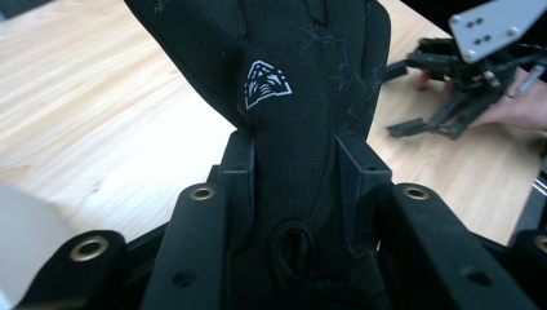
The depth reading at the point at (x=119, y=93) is 31.8 centimetres.
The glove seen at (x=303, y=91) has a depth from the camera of 9.8 centimetres.
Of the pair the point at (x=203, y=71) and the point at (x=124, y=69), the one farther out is the point at (x=124, y=69).
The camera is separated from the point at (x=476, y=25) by 26.1 centimetres.
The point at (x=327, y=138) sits 9.6 centimetres from the camera.
